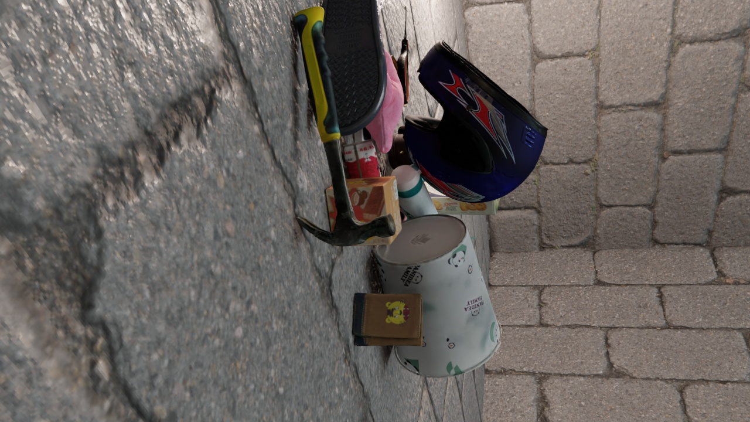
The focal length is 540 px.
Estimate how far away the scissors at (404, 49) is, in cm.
112.0
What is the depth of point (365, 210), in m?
0.80
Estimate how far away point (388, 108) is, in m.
0.88
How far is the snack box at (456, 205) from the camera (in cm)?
126.1
